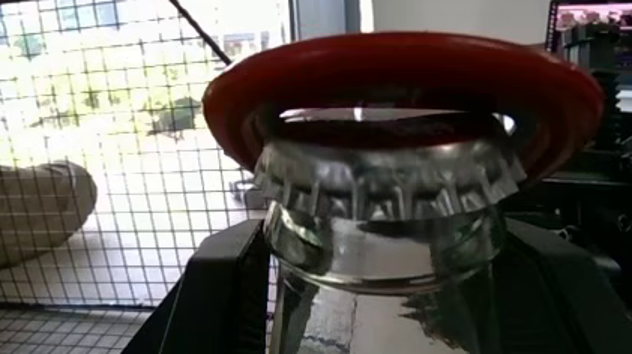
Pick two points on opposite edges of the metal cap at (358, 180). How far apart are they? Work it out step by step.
True size ~ 3.3 cm
Edge pixels: (255, 180), (521, 180)
Size in the image = 521 - 255 = 266 px
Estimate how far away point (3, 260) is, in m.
0.463
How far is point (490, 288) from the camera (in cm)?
7.9
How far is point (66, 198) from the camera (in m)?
0.519
